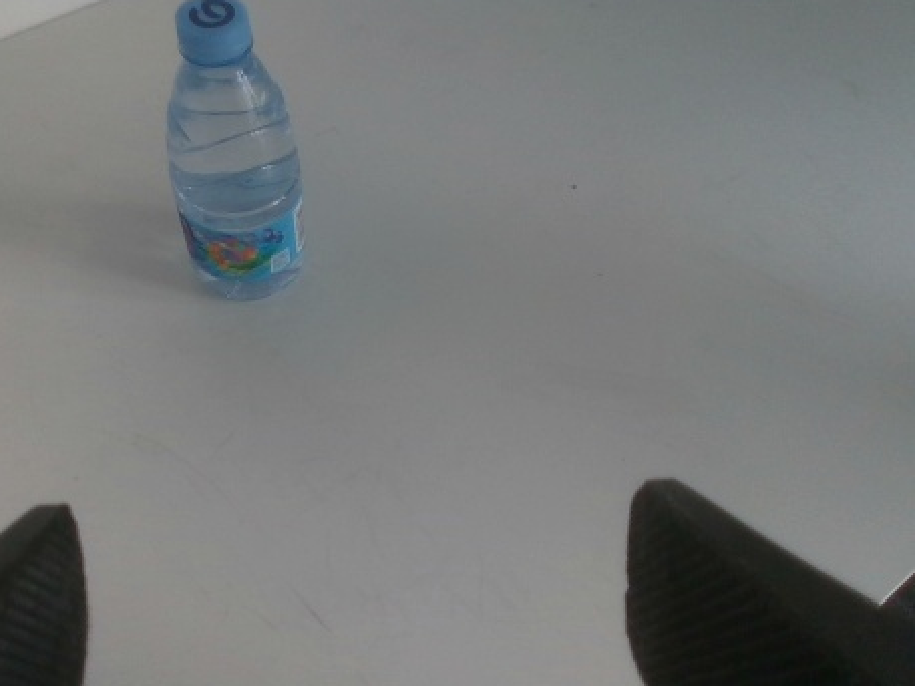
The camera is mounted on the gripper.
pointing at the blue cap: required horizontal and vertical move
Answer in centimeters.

5.5 left; 5.4 up

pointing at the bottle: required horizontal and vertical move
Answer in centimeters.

5.0 left; 0.2 up

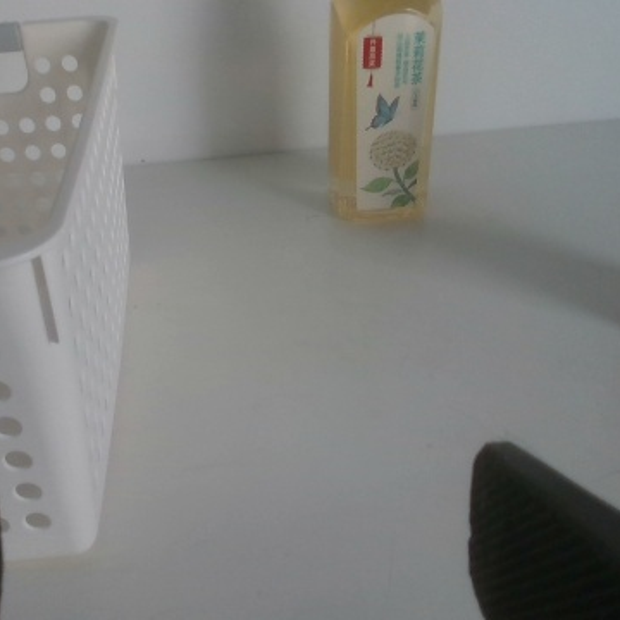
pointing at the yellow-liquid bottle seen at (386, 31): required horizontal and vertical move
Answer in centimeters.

9.2 right; 6.1 up

